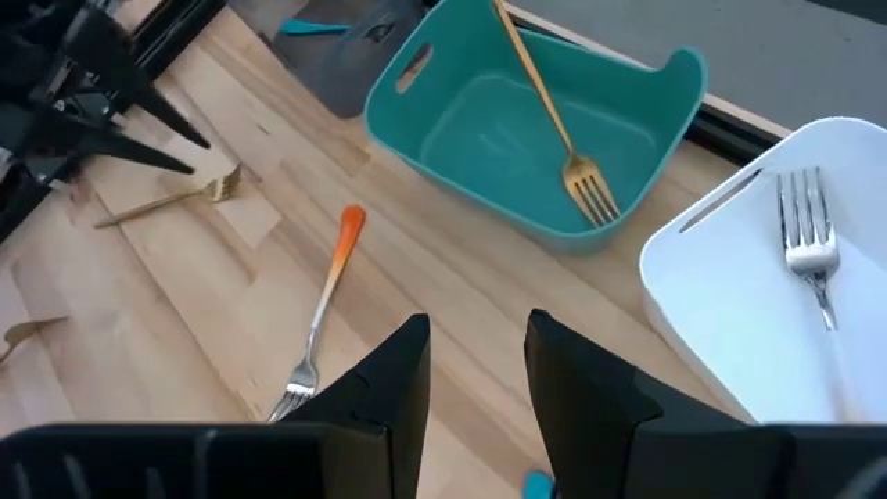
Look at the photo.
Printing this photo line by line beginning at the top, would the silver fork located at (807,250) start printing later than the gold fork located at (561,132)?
yes
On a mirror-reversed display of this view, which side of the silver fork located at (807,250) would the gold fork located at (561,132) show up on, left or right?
right
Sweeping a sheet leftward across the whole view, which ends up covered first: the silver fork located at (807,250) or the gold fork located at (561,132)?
the silver fork
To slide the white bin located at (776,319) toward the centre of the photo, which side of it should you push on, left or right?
right
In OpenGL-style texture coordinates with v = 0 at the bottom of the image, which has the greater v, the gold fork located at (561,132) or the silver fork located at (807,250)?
the gold fork
